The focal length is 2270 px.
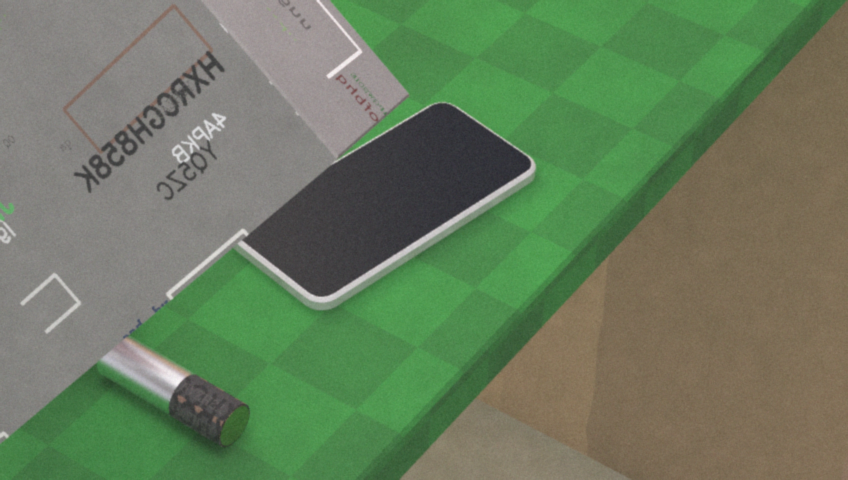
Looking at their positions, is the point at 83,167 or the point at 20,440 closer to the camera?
the point at 83,167

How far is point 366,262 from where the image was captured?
1052 mm

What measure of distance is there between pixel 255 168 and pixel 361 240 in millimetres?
392

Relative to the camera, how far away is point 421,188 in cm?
109.0

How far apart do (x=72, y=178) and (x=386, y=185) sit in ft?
1.329

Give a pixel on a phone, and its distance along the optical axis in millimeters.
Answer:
[385, 205], 1081 millimeters

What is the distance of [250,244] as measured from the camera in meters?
1.058

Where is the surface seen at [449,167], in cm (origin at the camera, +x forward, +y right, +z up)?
(110.2, 1.2, 3.5)

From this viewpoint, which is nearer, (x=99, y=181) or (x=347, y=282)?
(x=99, y=181)

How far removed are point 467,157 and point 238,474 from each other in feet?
0.730

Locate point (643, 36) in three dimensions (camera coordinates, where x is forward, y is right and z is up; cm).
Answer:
(119.5, 11.5, 10.7)

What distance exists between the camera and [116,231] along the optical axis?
0.698 meters

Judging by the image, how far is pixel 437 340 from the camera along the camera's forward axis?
1028 mm

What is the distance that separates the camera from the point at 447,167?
110.2cm

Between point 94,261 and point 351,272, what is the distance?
349mm

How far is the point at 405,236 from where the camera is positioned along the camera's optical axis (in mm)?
1065

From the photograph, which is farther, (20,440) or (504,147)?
(504,147)

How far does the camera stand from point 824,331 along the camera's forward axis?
1655 millimetres
